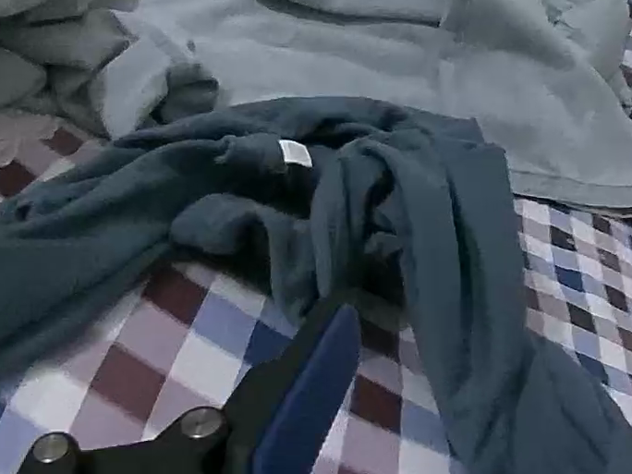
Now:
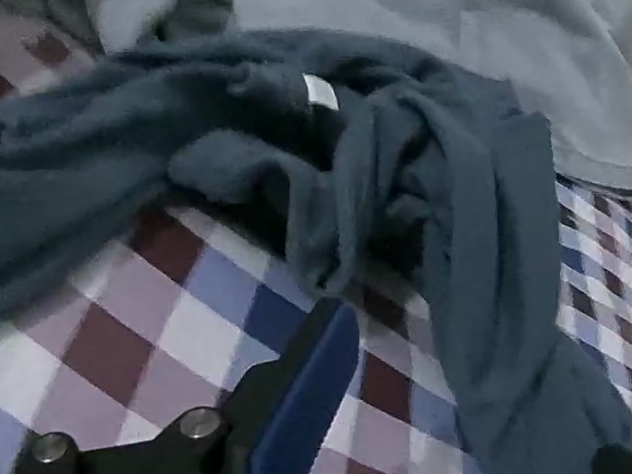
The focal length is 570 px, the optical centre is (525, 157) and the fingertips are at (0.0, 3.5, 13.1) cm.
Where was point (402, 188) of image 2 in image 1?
[374, 226]
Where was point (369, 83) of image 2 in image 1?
[341, 139]
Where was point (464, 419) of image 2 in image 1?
[448, 427]
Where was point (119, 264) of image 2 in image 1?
[135, 311]
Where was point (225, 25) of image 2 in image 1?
[214, 104]
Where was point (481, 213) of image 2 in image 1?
[441, 240]
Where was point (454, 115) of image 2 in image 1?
[410, 156]
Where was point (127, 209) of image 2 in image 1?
[138, 266]
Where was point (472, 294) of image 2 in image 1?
[440, 312]
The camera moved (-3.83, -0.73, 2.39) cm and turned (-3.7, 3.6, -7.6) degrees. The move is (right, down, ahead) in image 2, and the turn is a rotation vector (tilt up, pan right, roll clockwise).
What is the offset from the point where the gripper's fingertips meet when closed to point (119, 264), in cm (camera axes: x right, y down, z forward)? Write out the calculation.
Same point in image 1: (135, 311)
Lens distortion: too large to triangulate
Depth ~ 14.8 cm
Right of the camera ~ -13.2 cm
Down from the camera ~ 3.5 cm
From the fingertips = (right, down, depth) - fingertips = (-13.2, 3.5, 14.8) - (0.0, 3.5, 13.1) = (-13.2, 0.0, 1.7) cm
Is that point where the fingertips would close? no
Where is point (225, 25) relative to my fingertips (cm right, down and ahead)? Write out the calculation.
Same point in image 1: (214, 104)
Lens distortion: too large to triangulate
Depth ~ 25.2 cm
Right of the camera ~ -15.0 cm
Down from the camera ~ -6.6 cm
From the fingertips = (right, down, depth) - fingertips = (-15.0, -6.6, 25.2) - (0.0, 3.5, 13.1) = (-15.0, -10.1, 12.1) cm
Is that point where the fingertips would close? no
